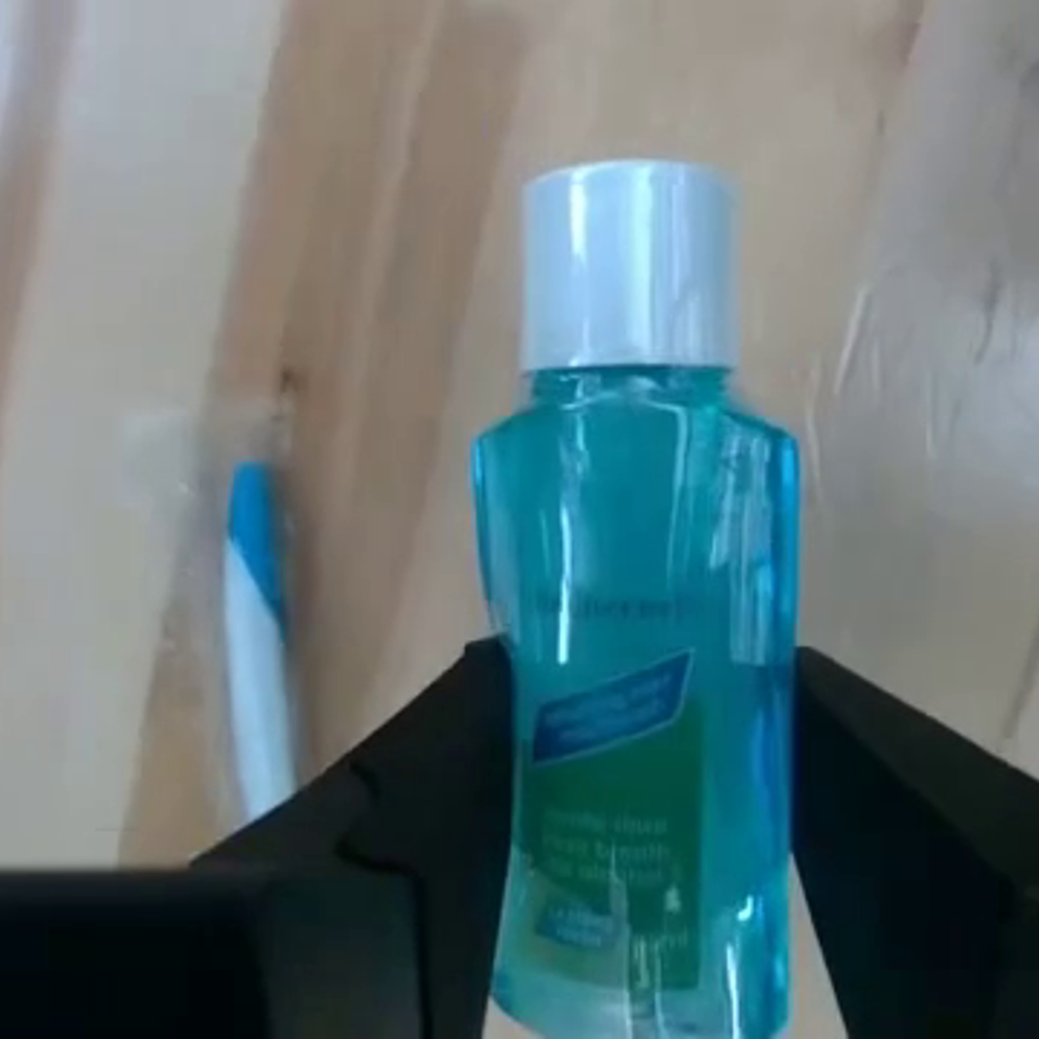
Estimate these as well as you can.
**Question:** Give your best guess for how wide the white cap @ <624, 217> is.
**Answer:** around 20mm

